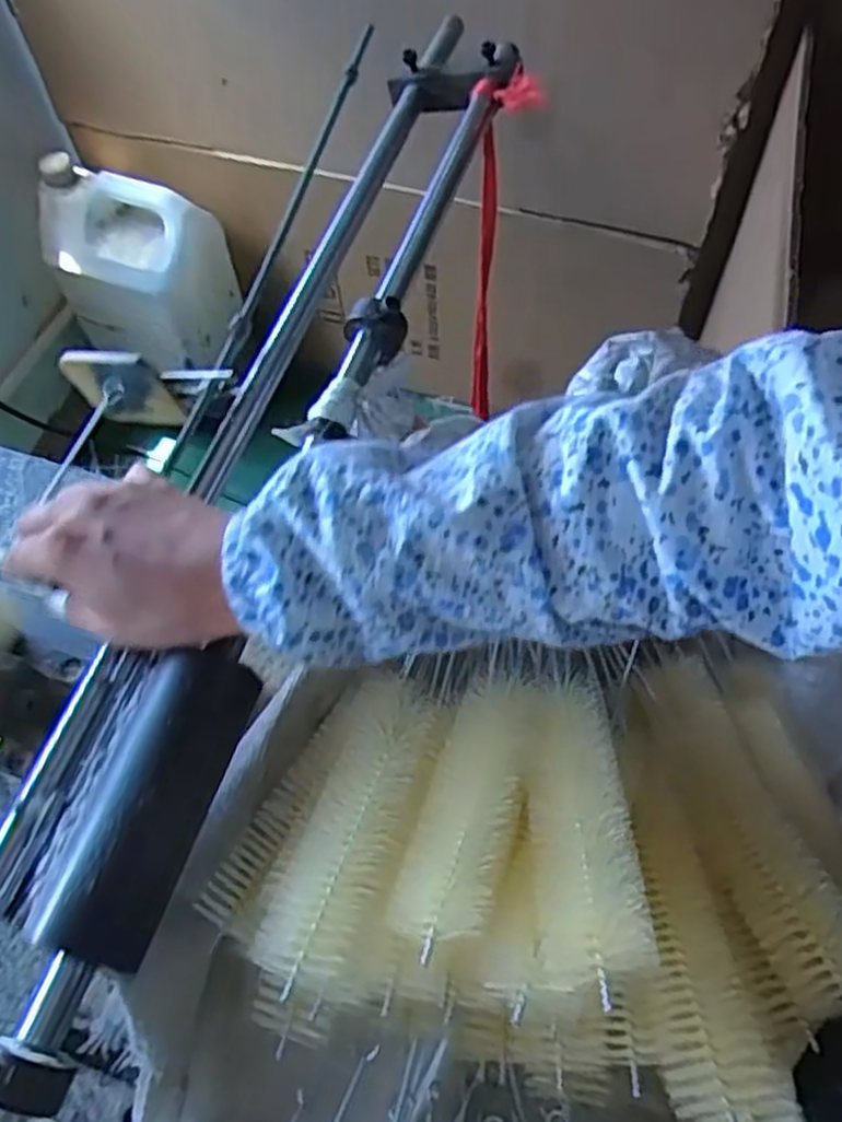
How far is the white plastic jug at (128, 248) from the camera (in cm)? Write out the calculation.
Opposite edges: (41, 158), (210, 367)
True size ≈ 35.6 cm
Size in pixels = √((210 − 41)² + (367 − 158)²) = 269 px
Focal length ≈ 820 px
Depth = focal length × true size / size in pixels = 820 × 35.6 / 269 = 108.5 cm
